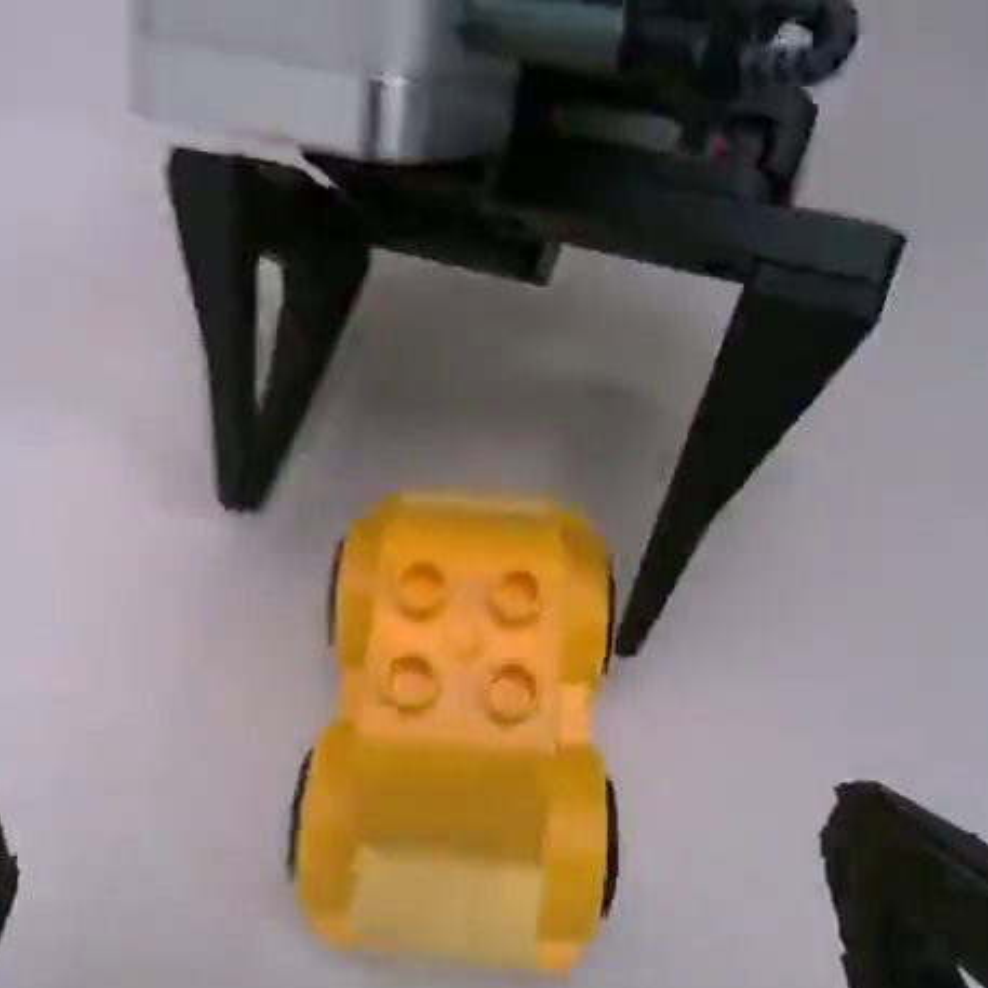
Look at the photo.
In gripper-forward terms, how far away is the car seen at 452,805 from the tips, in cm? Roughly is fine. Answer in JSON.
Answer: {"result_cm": 4}
